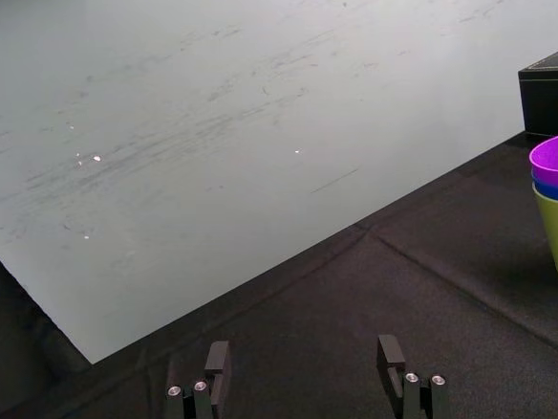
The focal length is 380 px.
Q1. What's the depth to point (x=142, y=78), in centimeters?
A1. 59.4 centimeters or so.

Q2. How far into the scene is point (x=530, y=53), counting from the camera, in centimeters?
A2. Close to 79.1 centimeters.

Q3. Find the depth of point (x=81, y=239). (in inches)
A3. I'd say 25.0 inches.

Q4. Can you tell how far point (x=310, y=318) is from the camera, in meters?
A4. Maybe 0.426 meters.

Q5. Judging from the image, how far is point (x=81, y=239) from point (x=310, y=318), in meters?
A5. Around 0.423 meters, point to point.

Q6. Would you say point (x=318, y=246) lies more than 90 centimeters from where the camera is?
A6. Nope.

